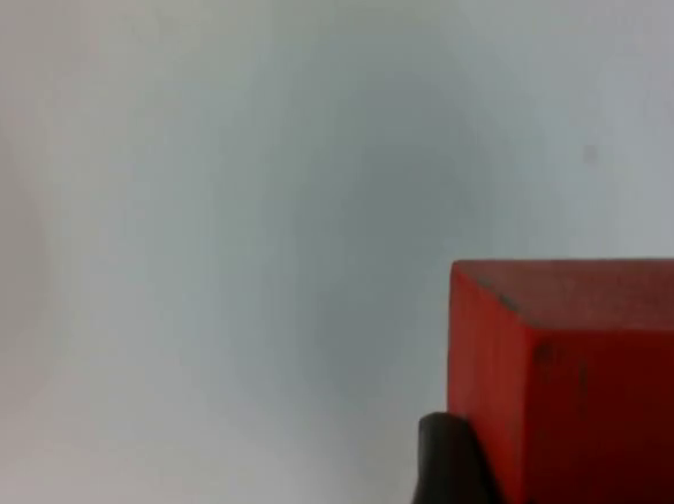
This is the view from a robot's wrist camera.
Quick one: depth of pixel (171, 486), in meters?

0.31

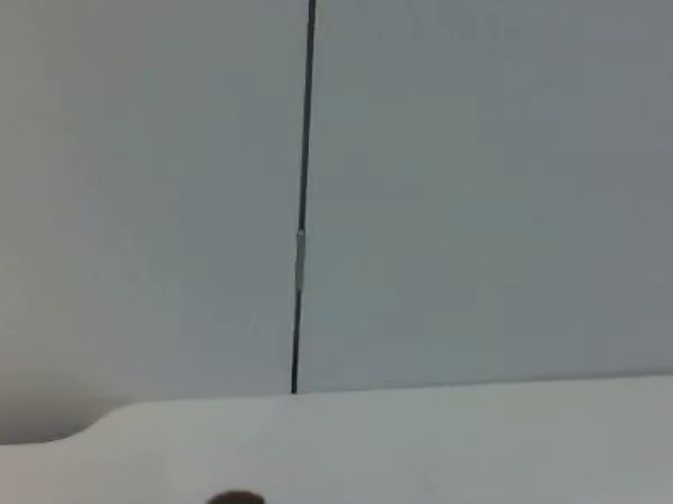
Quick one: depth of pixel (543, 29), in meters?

0.55

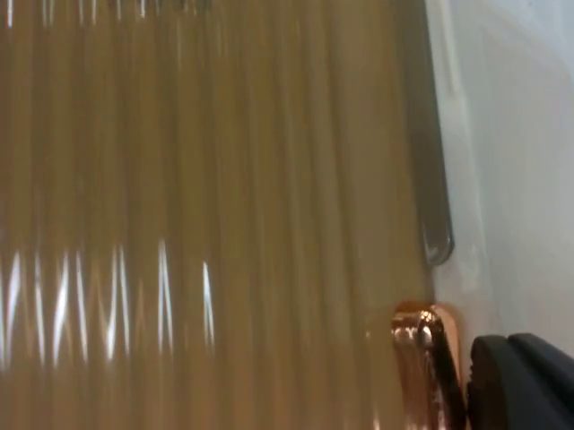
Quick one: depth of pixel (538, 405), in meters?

0.09

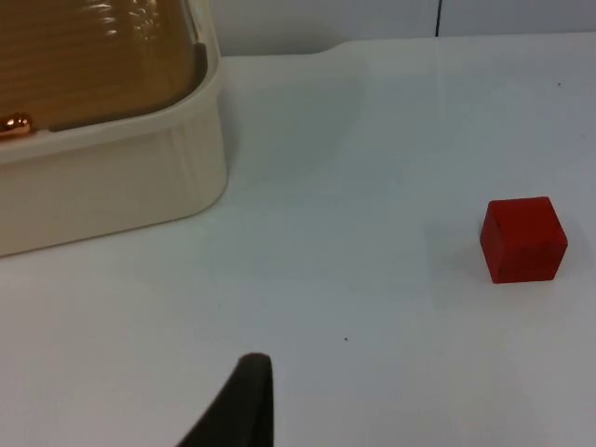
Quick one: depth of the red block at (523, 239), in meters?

0.45

